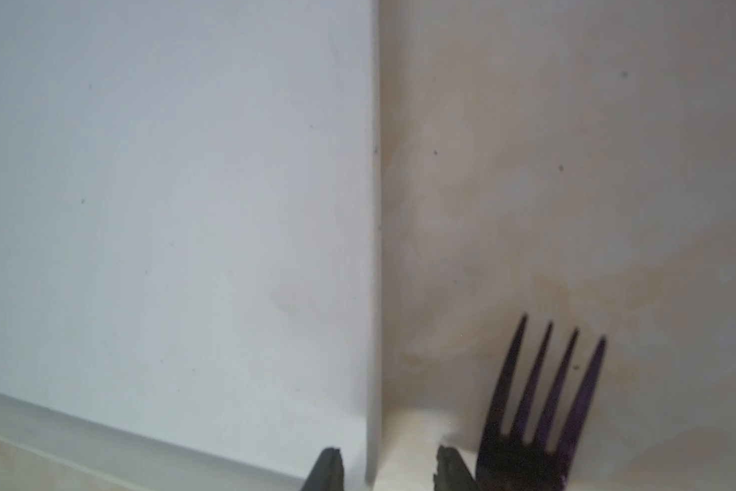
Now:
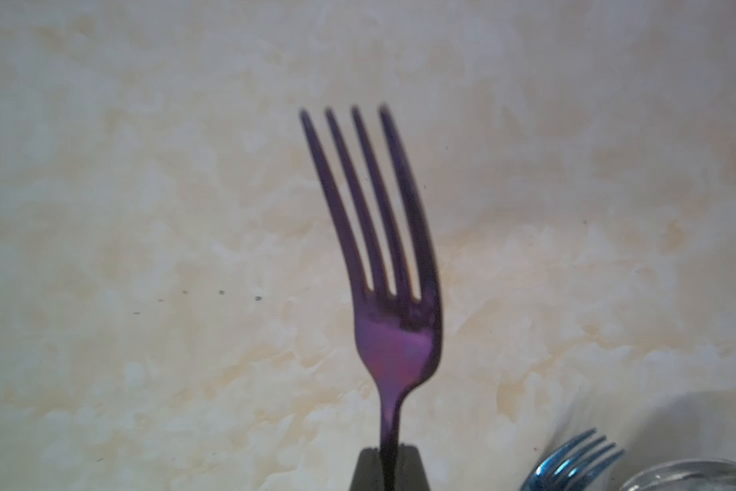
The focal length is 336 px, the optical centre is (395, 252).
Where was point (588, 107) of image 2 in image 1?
out of view
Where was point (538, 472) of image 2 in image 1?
out of view
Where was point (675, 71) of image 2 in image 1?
out of view
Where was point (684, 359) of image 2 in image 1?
out of view
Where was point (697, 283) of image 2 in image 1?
out of view
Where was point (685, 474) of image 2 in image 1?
out of view
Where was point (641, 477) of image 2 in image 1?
out of view
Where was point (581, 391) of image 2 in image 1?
out of view
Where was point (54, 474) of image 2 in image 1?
out of view
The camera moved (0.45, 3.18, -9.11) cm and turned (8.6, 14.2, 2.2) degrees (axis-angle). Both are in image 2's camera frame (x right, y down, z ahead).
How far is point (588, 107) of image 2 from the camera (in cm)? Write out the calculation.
In image 1: out of view, so can't triangulate
Estimated depth ≈ 18.0 cm
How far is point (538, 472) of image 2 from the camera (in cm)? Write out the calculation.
In image 1: out of view, so can't triangulate
Estimated depth ≈ 17.2 cm
